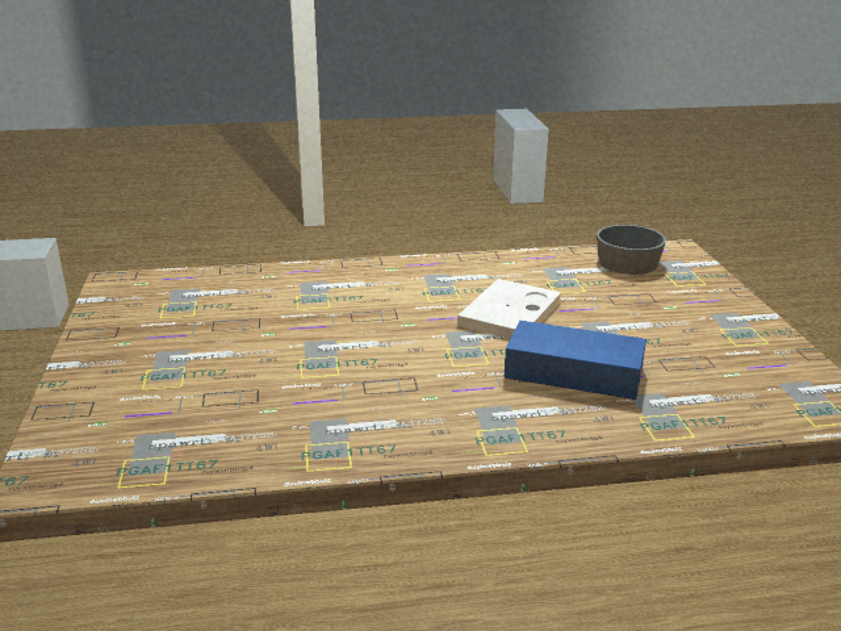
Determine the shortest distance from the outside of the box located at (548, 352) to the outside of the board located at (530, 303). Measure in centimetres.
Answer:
1.7 centimeters
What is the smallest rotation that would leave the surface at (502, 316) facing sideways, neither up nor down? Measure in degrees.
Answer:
90 deg
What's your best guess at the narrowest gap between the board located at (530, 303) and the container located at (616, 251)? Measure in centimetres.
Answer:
13.3 centimeters
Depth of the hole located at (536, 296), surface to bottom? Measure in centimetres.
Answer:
0.4 centimeters
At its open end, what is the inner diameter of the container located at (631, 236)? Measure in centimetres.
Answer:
9.1 centimeters
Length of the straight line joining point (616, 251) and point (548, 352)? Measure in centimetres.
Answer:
33.1 centimeters
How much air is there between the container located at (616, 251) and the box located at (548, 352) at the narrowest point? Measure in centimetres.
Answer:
25.7 centimeters
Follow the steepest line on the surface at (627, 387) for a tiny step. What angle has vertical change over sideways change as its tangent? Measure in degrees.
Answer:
90 deg
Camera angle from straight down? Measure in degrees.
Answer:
63 deg
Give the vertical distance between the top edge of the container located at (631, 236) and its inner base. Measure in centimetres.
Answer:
3.6 centimeters
